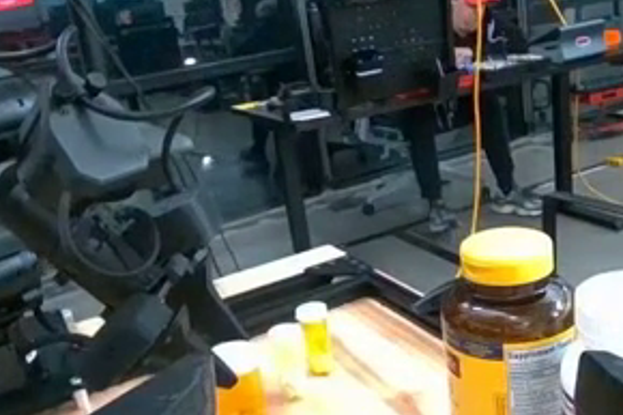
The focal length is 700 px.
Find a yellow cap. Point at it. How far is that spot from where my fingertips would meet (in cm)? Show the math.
Where the fingertips would meet: at (411, 377), depth ≈ 10.9 cm
Yellow cap: at (505, 252), depth ≈ 34.9 cm
Ahead = object depth - fingertip depth = 34.9 - 10.9 = 24.0 cm
Right of the fingertips ≈ 7.0 cm
Down from the fingertips ≈ -2.2 cm
Straight-line distance = √(ahead² + right² + down²) = √(24.0² + 7.0² + (-2.2)²) = 25.1 cm
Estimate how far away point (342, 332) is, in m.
0.69
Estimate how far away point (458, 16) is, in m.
2.54
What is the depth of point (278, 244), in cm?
329.1
